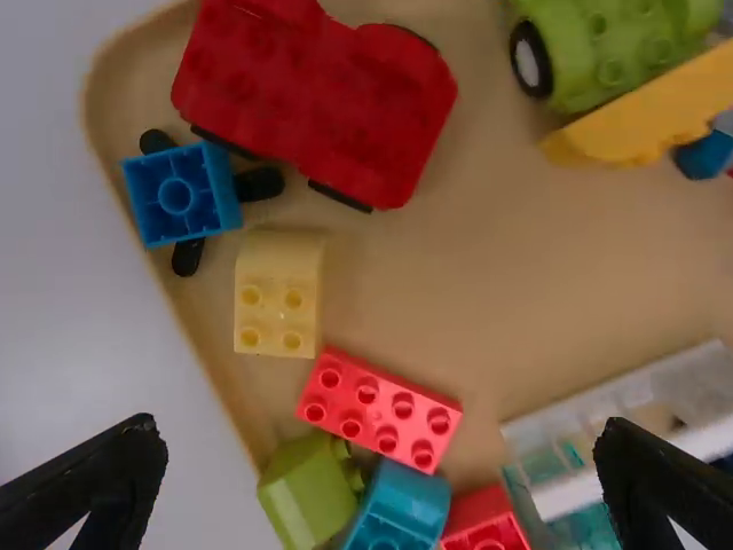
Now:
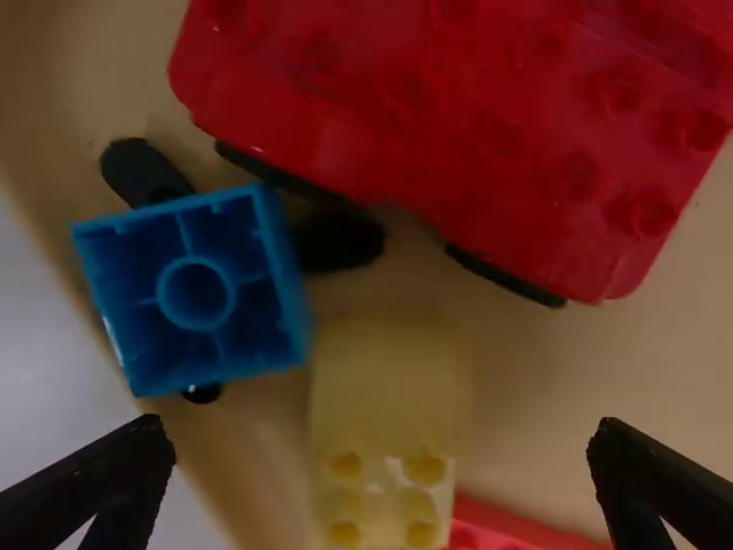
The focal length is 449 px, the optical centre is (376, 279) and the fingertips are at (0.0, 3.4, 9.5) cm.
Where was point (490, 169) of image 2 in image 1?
[324, 138]
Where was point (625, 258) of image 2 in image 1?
[397, 185]
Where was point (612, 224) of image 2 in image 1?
[387, 167]
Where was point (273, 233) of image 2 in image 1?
[212, 166]
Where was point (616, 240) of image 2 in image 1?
[391, 175]
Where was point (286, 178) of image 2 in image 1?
[224, 142]
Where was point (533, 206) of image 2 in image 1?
[345, 156]
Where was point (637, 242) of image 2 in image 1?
[403, 177]
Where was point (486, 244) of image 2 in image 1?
[323, 175]
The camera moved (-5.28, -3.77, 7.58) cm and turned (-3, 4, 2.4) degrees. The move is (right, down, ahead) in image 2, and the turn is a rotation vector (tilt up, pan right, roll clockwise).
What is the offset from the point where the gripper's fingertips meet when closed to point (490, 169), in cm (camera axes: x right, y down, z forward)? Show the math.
Same point in image 1: (324, 138)
Lens distortion: small
With the camera's turn undone = (324, 138) rotated by (3, -4, -2.4) degrees = (284, 113)
Disparity in x = 284 − 490 = -206 px
Pixels from centre = 284 − 376 = -92 px
Depth = (focal length × move right − pixels from centre × move ahead) / disparity = (449 × (-5.28) − (-92) × 7.58) / (-206) = (-2370.72 − (-697.36)) / (-206) = -1673.36 / (-206) = 8.1 cm
Right of the camera = (x − centre x) × depth / focal length = (490 − 376) × 8.1 / 449 = 2.1 cm
Down from the camera = (y − centre y) × depth / focal length = (169 − 279) × 8.1 / 449 = -2.0 cm
Offset = (right, down, depth) − fingertips = (2.1, -2.0, 8.1) − (0.0, 3.4, 9.5) = (2.1, -5.4, -1.4) cm
If I closed now, would that point be between the fingertips? no
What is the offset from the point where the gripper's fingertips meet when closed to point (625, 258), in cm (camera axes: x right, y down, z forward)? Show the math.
Same point in image 1: (397, 185)
Lens distortion: small
With the camera's turn undone = (397, 185) rotated by (3, -4, -2.4) degrees = (361, 160)
Disparity in x = 361 − 625 = -264 px
Pixels from centre = 361 − 376 = -15 px
Depth = (focal length × move right − pixels from centre × move ahead) / disparity = (449 × (-5.28) − (-15) × 7.58) / (-264) = (-2370.72 − (-113.7)) / (-264) = -2257.02 / (-264) = 8.5 cm
Right of the camera = (x − centre x) × depth / focal length = (625 − 376) × 8.5 / 449 = 4.7 cm
Down from the camera = (y − centre y) × depth / focal length = (258 − 279) × 8.5 / 449 = -0.4 cm
Offset = (right, down, depth) − fingertips = (4.7, -0.4, 8.5) − (0.0, 3.4, 9.5) = (4.7, -3.8, -1.0) cm
If I closed now, would that point be between the fingertips? no
